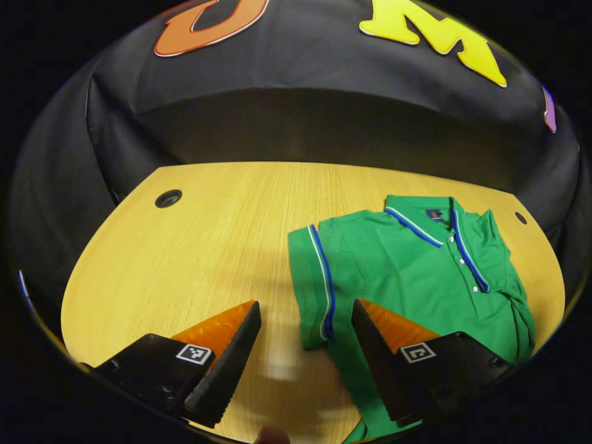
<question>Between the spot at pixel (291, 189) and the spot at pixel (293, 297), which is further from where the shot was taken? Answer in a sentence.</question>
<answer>Between the spot at pixel (293, 297) and the spot at pixel (291, 189), the one lying at greater depth is the spot at pixel (291, 189).</answer>
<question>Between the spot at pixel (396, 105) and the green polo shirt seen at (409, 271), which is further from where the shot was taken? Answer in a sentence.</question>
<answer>Between the green polo shirt seen at (409, 271) and the spot at pixel (396, 105), the one lying at greater depth is the spot at pixel (396, 105).</answer>
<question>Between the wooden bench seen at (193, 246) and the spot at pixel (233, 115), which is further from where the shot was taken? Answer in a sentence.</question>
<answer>Between the spot at pixel (233, 115) and the wooden bench seen at (193, 246), the one lying at greater depth is the spot at pixel (233, 115).</answer>
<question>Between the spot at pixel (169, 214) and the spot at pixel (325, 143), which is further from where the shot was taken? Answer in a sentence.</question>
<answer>Between the spot at pixel (325, 143) and the spot at pixel (169, 214), the one lying at greater depth is the spot at pixel (325, 143).</answer>
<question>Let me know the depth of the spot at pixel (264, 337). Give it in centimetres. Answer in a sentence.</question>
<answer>The spot at pixel (264, 337) has a depth from the camera of 14.1 centimeters.</answer>
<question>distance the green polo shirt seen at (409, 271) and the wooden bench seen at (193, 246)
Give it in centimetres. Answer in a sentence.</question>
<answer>A string stretched from the green polo shirt seen at (409, 271) to the wooden bench seen at (193, 246) would measure 25.0 centimeters.</answer>
